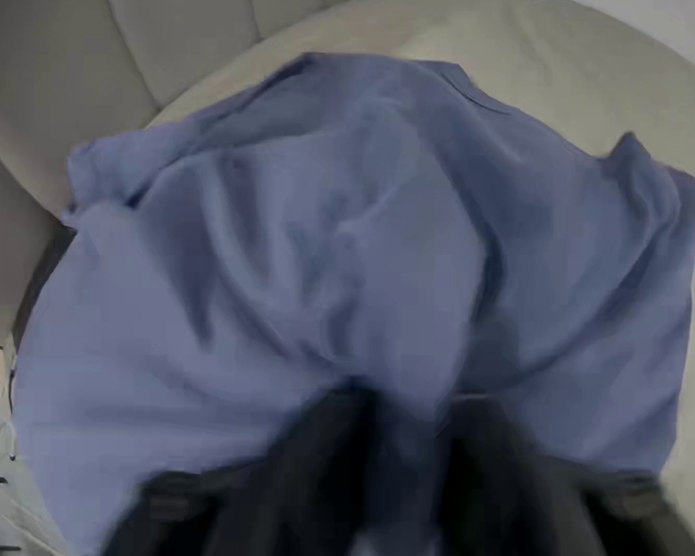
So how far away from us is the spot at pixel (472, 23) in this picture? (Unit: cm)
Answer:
23.7
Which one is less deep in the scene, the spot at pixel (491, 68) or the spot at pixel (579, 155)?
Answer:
spot at pixel (579, 155)
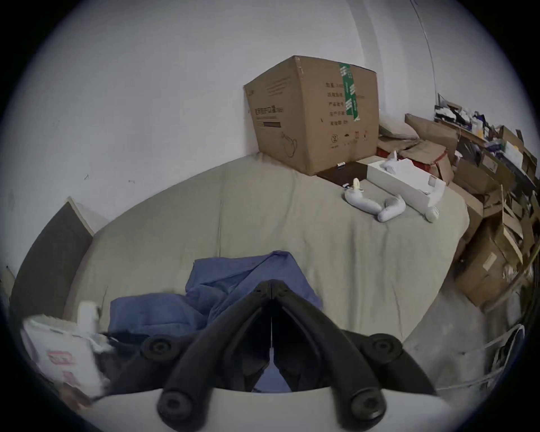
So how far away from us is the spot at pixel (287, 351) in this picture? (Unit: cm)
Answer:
7.1
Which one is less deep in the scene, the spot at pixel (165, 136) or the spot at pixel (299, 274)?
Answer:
spot at pixel (299, 274)
